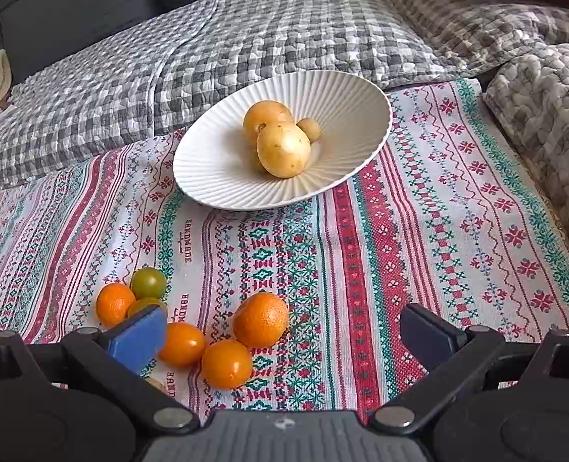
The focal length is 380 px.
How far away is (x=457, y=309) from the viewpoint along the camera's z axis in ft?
0.72

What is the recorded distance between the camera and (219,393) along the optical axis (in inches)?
9.07

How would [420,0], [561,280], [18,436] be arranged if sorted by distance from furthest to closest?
[420,0]
[561,280]
[18,436]

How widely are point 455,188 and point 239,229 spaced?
180 millimetres

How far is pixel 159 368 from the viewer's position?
25.2 centimetres

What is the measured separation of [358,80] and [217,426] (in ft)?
1.20

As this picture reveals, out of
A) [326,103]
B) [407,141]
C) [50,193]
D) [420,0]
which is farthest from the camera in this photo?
[420,0]

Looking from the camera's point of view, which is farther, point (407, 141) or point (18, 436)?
point (407, 141)

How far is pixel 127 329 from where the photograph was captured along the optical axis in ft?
0.32

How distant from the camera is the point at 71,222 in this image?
0.39 meters

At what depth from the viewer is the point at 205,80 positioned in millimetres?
440

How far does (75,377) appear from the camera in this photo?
75mm

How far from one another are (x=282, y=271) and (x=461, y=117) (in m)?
0.23

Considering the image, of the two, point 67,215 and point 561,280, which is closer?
point 561,280

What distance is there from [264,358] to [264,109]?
0.760 ft

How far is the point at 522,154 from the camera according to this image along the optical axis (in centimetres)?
29.4

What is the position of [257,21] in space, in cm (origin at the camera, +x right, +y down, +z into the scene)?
(-4.3, -33.6, 53.8)

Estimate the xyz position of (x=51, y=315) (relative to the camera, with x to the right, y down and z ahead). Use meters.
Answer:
(-0.228, 0.084, 0.311)

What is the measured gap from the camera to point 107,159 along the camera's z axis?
447mm

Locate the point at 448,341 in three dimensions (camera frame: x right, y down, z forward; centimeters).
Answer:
(4.4, 3.0, 9.1)

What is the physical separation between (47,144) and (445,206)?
54.7 centimetres

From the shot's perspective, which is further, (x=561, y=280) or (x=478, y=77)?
(x=478, y=77)

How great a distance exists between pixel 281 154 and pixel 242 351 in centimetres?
16.7
